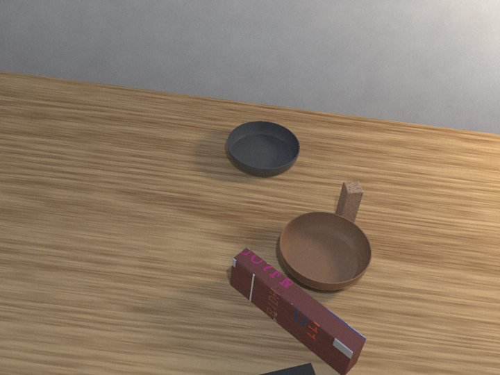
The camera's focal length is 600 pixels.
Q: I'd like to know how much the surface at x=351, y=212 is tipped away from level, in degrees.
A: 90°.
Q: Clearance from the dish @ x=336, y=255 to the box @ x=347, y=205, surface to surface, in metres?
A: 0.005 m.
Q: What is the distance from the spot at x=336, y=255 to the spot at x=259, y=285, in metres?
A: 0.109 m.
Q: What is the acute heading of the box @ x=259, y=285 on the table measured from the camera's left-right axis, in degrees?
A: 42°.
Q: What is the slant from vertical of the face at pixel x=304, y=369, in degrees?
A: 90°.
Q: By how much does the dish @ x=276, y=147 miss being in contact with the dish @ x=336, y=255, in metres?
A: 0.079 m.
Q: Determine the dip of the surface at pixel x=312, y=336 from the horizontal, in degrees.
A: 90°.
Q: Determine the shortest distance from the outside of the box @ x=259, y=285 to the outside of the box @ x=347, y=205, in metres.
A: 0.118 m.
